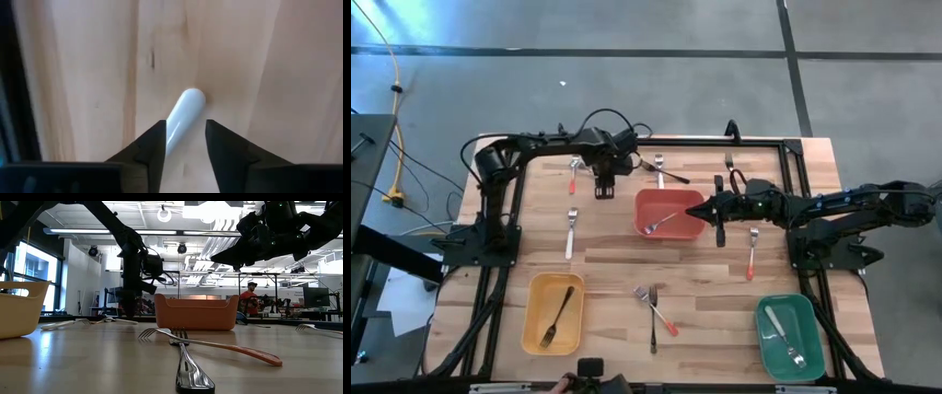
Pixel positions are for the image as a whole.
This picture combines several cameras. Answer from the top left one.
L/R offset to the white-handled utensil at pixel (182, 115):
Left: 0.3 cm
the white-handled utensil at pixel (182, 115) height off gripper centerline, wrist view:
Up: 0.3 cm
